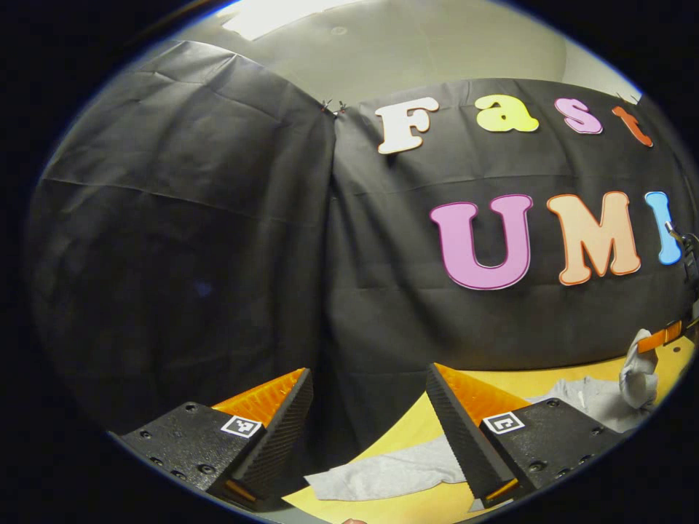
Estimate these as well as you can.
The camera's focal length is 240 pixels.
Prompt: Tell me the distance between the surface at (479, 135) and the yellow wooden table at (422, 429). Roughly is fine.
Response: Approximately 99 centimeters.

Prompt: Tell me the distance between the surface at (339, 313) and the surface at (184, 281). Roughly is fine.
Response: Approximately 55 centimeters.

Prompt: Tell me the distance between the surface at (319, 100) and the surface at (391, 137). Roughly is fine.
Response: Approximately 47 centimeters.

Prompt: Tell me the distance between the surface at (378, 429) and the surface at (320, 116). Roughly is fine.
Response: Approximately 151 centimeters.

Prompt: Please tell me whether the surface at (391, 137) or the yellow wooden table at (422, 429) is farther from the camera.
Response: The surface at (391, 137).

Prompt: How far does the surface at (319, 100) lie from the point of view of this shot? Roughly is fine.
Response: Approximately 86 centimeters.

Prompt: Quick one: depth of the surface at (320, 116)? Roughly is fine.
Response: Approximately 80 centimeters.

